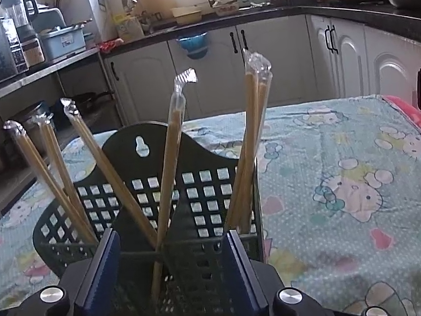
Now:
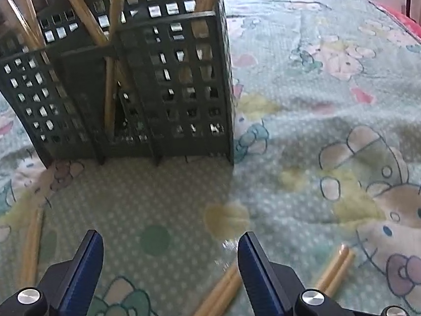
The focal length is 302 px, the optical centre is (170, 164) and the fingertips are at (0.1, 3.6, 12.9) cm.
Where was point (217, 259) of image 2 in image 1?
out of view
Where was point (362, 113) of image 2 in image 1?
[380, 265]
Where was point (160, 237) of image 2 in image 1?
out of view
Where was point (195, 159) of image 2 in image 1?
out of view
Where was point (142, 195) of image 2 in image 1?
out of view
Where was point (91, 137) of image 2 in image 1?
[138, 308]
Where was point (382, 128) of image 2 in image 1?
[396, 281]
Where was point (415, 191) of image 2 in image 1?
out of view
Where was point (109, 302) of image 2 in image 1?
out of view
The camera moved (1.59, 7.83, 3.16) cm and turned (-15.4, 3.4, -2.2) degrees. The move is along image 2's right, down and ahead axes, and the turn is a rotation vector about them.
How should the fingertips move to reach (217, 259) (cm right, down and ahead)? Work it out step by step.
Same point in image 1: out of view, so can't triangulate
Depth ≈ 16.0 cm
Right of the camera ≈ 2.6 cm
Down from the camera ≈ 5.3 cm
Offset = (right, down, depth) − fingertips = (2.6, 5.3, 16.0) − (0.1, 3.6, 12.9) = (2.5, 1.7, 3.1) cm
Would closing now pinch that exact spot? no
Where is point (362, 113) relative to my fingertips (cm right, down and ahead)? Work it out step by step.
Same point in image 1: (380, 265)
Lens distortion: too large to triangulate
Depth ≈ 21.2 cm
Right of the camera ≈ 16.0 cm
Down from the camera ≈ -4.2 cm
Offset = (right, down, depth) − fingertips = (16.0, -4.2, 21.2) − (0.1, 3.6, 12.9) = (15.9, -7.8, 8.3) cm
Would closing now pinch that exact spot? no
